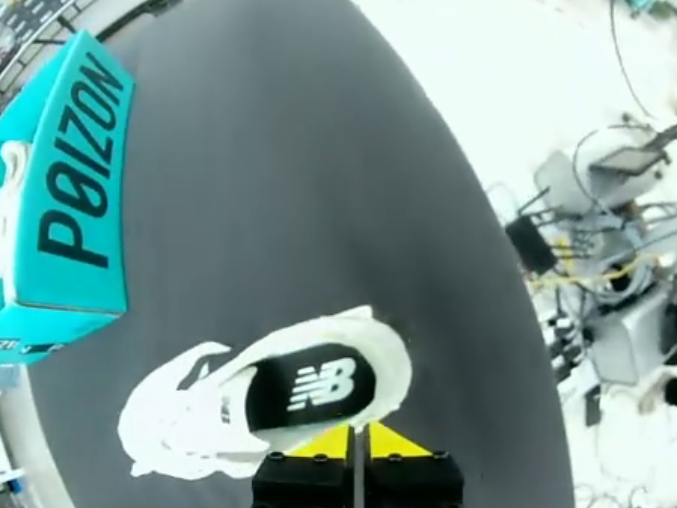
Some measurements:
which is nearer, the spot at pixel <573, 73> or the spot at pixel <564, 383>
the spot at pixel <564, 383>
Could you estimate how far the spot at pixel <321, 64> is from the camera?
35.4 cm
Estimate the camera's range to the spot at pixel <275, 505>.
6.4 cm
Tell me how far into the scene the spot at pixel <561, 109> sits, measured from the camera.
116.3 cm
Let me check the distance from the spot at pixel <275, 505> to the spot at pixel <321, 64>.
42.4 cm
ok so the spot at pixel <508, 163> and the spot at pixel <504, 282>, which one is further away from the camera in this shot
the spot at pixel <508, 163>
